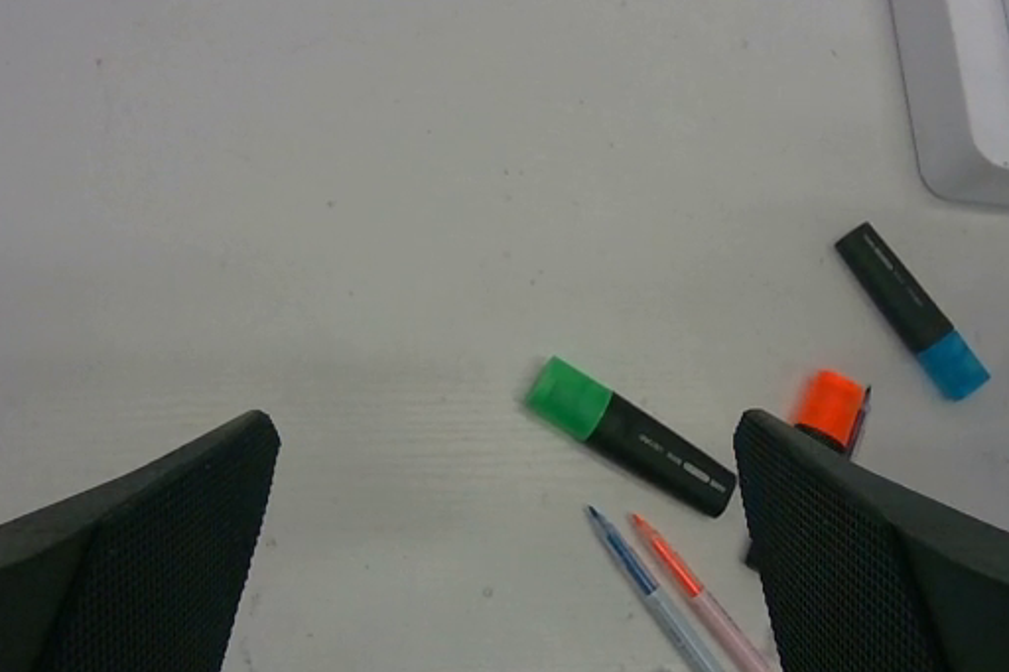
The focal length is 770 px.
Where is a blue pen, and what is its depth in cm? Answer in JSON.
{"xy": [680, 633], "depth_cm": 33.5}
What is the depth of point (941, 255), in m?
0.432
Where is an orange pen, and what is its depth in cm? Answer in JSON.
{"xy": [726, 629], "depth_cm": 34.2}
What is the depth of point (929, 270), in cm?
42.8
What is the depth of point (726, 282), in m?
0.395
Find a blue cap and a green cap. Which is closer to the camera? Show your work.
Blue cap: pixel (948, 361), depth ≈ 39.7 cm
Green cap: pixel (562, 397), depth ≈ 34.2 cm
Comparison: 34.2 < 39.7
Closer to the camera: green cap
